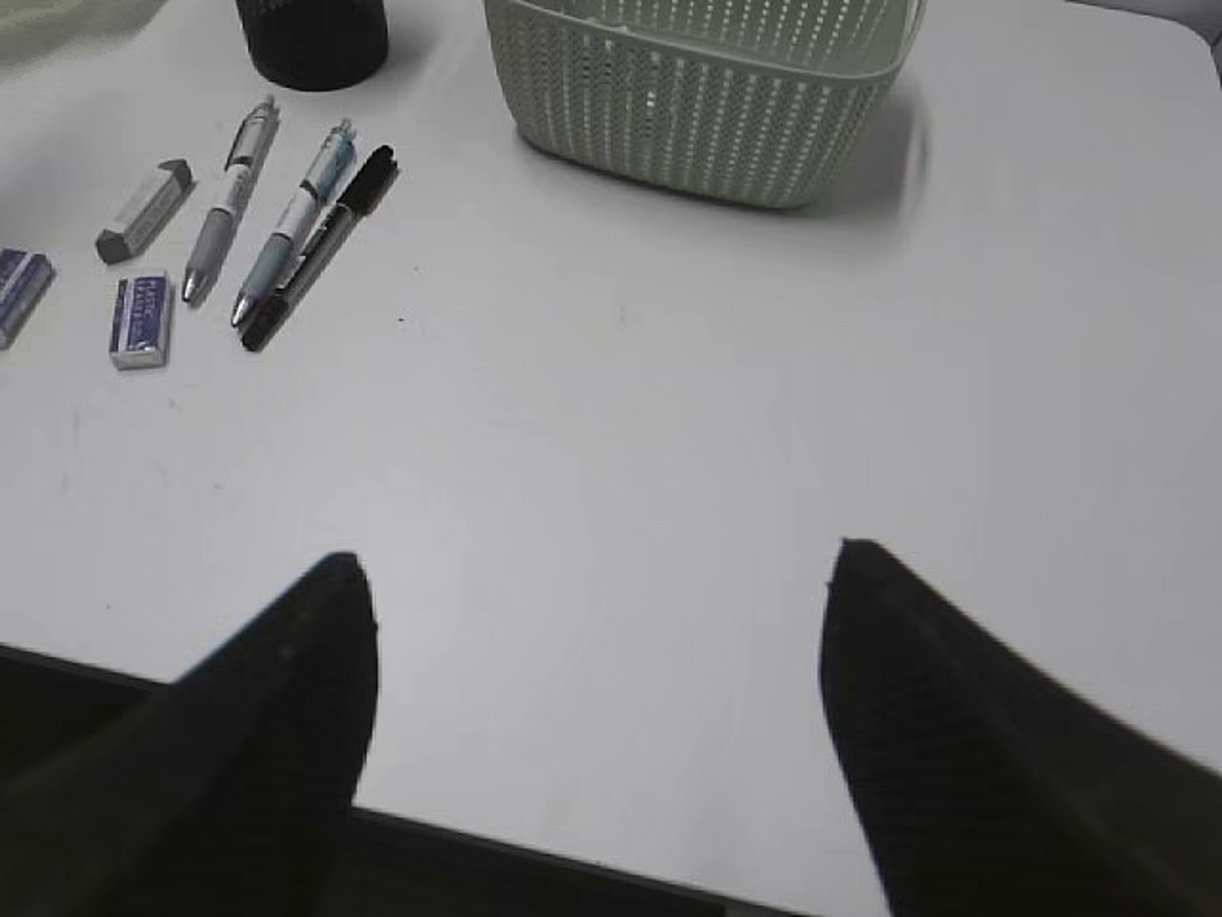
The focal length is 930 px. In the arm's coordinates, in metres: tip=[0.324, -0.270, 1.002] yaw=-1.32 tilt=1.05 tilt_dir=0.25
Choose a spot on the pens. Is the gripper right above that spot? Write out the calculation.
Pens: pixel (294, 220)
Spot straight below the gripper: (585, 910)
Offset right in the picture ≈ -0.139 m
Offset up in the picture ≈ 0.295 m
Picture right, in the arm's axes = (cos(yaw), sin(yaw)) = (cos(-1.32), sin(-1.32)) = (0.248, -0.969)
Picture up, in the arm's axes = (-sin(yaw), cos(yaw)) = (0.969, 0.248)
Move = offset right × picture right + offset up × picture up = -0.139 × (0.248, -0.969) + 0.295 × (0.969, 0.248) = (0.251, 0.208) m
New position = tip + move = (0.324, -0.270) + (0.251, 0.208) = (0.575, -0.062) m
Distance to move = √(0.251² + 0.208²) = 0.326 m
Lined up (within 0.02 m)? 0.326 ≥ 0.02, so no
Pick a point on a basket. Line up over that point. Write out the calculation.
Basket: pixel (707, 85)
Spot straight below the gripper: (585, 910)
Offset right in the picture ≈ 0.054 m
Offset up in the picture ≈ 0.319 m
Picture right, in the arm's axes = (cos(yaw), sin(yaw)) = (cos(-1.32), sin(-1.32)) = (0.248, -0.969)
Picture up, in the arm's axes = (-sin(yaw), cos(yaw)) = (0.969, 0.248)
Move = offset right × picture right + offset up × picture up = 0.054 × (0.248, -0.969) + 0.319 × (0.969, 0.248) = (0.323, 0.027) m
New position = tip + move = (0.324, -0.270) + (0.323, 0.027) = (0.647, -0.243) m
Distance to move = √(0.323² + 0.027²) = 0.324 m
Lined up already (within 0.02 m)? 0.324 ≥ 0.02, so no
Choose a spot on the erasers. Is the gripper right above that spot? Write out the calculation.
Erasers: pixel (144, 316)
Spot straight below the gripper: (585, 910)
Offset right in the picture ≈ -0.193 m
Offset up in the picture ≈ 0.231 m
Picture right, in the arm's axes = (cos(yaw), sin(yaw)) = (cos(-1.32), sin(-1.32)) = (0.248, -0.969)
Picture up, in the arm's axes = (-sin(yaw), cos(yaw)) = (0.969, 0.248)
Move = offset right × picture right + offset up × picture up = -0.193 × (0.248, -0.969) + 0.231 × (0.969, 0.248) = (0.176, 0.244) m
New position = tip + move = (0.324, -0.270) + (0.176, 0.244) = (0.500, -0.026) m
Distance to move = √(0.176² + 0.244²) = 0.301 m
Lined up (within 0.02 m)? 0.301 ≥ 0.02, so no
